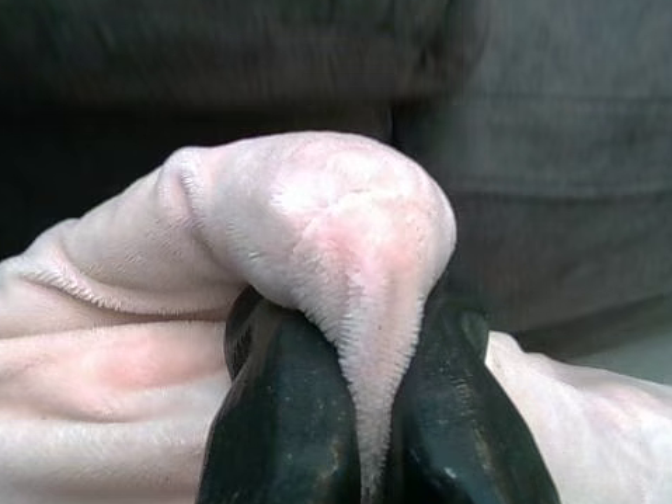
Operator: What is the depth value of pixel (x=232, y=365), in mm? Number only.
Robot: 93
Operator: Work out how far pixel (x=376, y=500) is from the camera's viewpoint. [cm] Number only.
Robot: 6.4
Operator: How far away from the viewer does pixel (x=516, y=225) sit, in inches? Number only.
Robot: 10.6
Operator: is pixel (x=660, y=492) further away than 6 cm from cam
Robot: yes
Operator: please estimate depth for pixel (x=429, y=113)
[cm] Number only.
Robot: 23.3
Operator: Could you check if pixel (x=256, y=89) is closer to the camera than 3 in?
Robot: no
